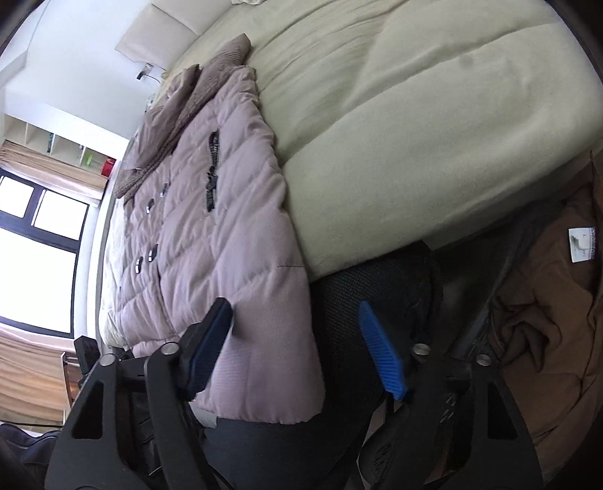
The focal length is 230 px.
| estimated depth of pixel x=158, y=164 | 388 millimeters |
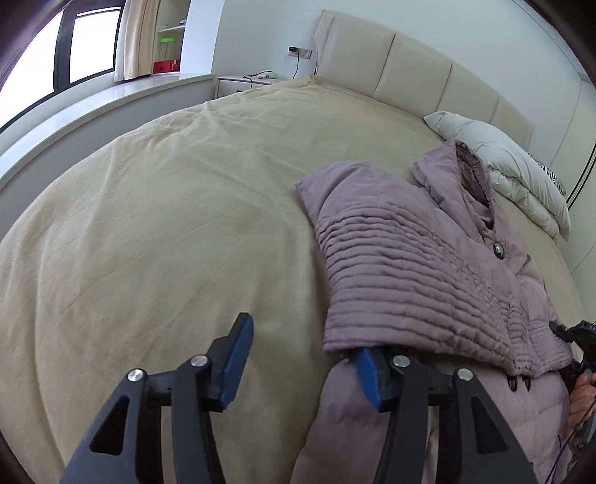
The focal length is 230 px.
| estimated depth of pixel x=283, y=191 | 225 millimeters |
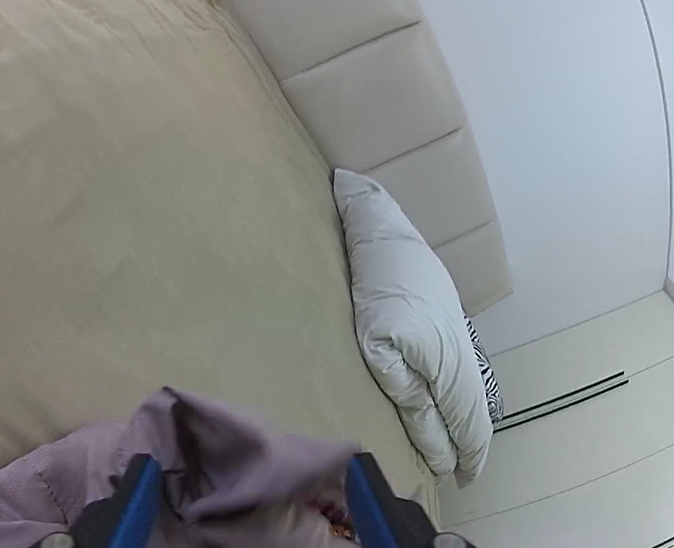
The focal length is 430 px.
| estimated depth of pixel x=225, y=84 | 796 millimeters |
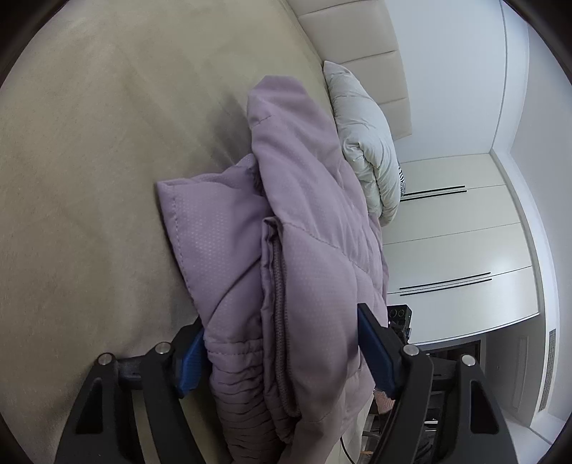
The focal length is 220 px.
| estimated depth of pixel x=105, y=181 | 63 millimeters |
